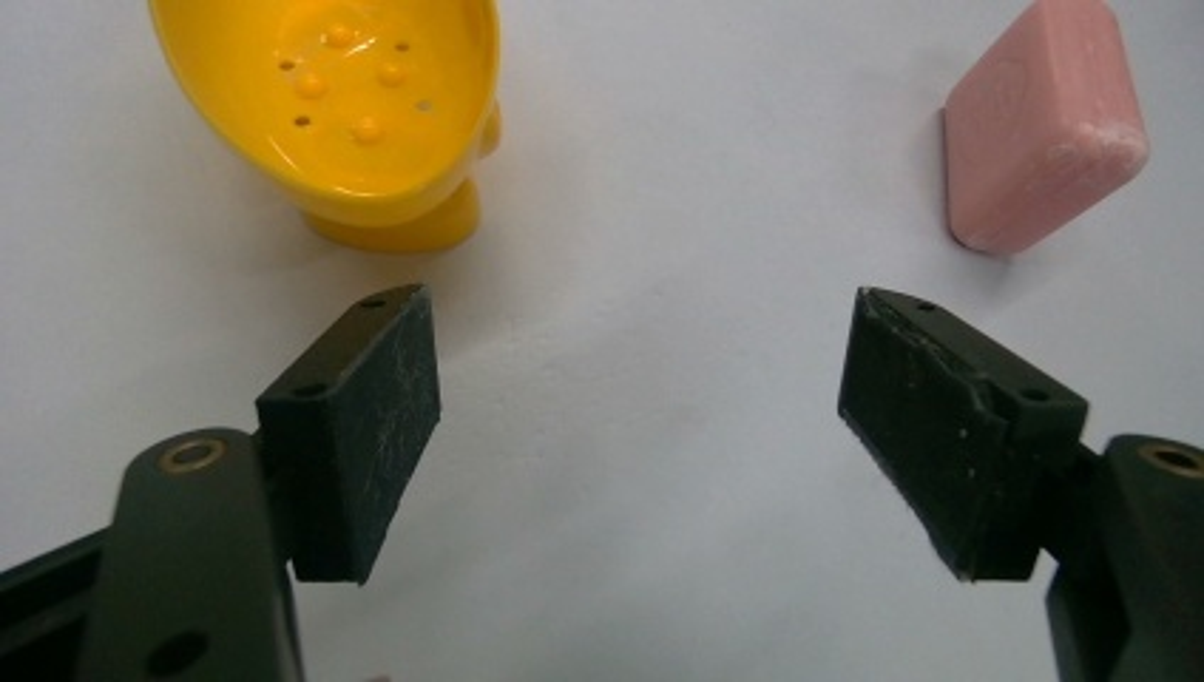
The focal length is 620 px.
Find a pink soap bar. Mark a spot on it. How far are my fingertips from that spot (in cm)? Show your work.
Where the fingertips would meet: pixel (629, 314), depth ≈ 10.8 cm
Pink soap bar: pixel (1046, 146), depth ≈ 17.8 cm
Ahead = object depth - fingertip depth = 17.8 - 10.8 = 7.0 cm
Right of the fingertips ≈ 12.5 cm
Down from the fingertips ≈ -5.2 cm
Distance = √(ahead² + right² + down²) = √(7.0² + 12.5² + (-5.2)²) = 15.2 cm
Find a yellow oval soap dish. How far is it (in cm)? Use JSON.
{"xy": [339, 86], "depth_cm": 15.1}
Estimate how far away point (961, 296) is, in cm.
20.7
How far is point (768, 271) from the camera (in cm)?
19.6
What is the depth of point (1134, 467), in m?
0.066
